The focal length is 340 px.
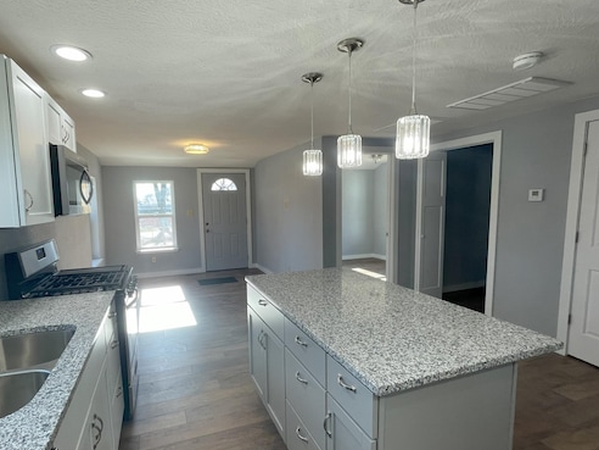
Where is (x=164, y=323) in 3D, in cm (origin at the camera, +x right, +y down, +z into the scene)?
(-161, 118, 384)

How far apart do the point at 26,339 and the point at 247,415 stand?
56.2 inches

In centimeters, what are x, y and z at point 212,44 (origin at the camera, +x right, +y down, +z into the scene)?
(-44, -89, 170)

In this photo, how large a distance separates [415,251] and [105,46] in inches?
162

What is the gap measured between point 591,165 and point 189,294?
4871mm

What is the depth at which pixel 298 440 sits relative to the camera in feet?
5.39

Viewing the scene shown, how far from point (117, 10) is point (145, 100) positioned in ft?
4.03

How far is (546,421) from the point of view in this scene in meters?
2.23

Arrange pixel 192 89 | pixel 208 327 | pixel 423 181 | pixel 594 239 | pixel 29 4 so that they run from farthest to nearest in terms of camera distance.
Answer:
1. pixel 423 181
2. pixel 208 327
3. pixel 594 239
4. pixel 192 89
5. pixel 29 4

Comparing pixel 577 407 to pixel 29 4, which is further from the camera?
pixel 577 407

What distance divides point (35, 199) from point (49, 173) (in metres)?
0.25

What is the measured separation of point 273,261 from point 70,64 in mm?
4635

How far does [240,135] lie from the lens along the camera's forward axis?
13.0ft

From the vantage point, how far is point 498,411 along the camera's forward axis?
127 centimetres

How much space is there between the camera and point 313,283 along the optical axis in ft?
7.42

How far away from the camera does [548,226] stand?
326 centimetres

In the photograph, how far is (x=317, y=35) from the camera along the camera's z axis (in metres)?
1.67

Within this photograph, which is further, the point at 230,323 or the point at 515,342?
the point at 230,323

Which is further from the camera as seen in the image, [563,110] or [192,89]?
[563,110]

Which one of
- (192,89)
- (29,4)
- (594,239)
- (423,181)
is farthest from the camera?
(423,181)

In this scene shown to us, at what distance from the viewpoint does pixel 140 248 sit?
625 centimetres

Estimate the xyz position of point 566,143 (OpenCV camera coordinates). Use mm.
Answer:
(2279, -688, 3143)

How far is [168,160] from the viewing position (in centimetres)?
581
